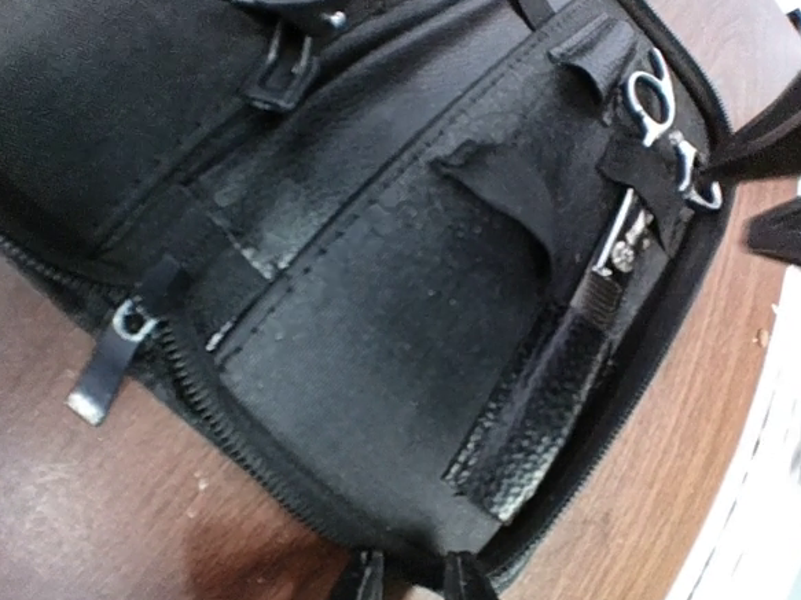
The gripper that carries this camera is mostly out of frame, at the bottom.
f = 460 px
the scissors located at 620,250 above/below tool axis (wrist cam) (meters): up 0.06
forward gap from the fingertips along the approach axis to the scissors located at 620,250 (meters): 0.06
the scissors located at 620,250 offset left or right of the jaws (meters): right 0.06
